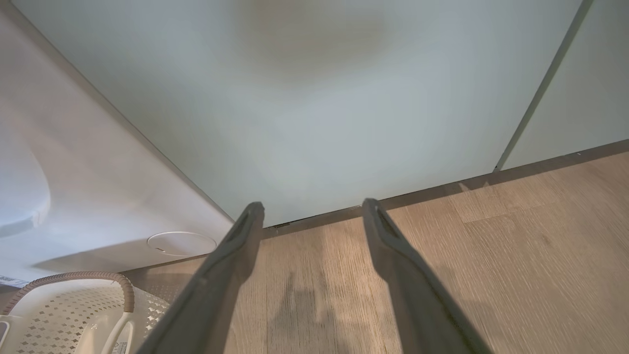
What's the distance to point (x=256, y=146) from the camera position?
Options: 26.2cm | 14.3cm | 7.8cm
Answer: 26.2cm
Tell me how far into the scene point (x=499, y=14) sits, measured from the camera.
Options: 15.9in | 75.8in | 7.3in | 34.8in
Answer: 7.3in
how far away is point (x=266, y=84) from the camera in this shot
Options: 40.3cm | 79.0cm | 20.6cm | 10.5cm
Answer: 20.6cm
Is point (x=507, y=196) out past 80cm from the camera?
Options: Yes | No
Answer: No
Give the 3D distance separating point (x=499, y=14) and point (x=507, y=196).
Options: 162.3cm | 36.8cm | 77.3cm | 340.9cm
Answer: 36.8cm
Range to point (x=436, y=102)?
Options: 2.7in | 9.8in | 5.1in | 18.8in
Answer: 9.8in
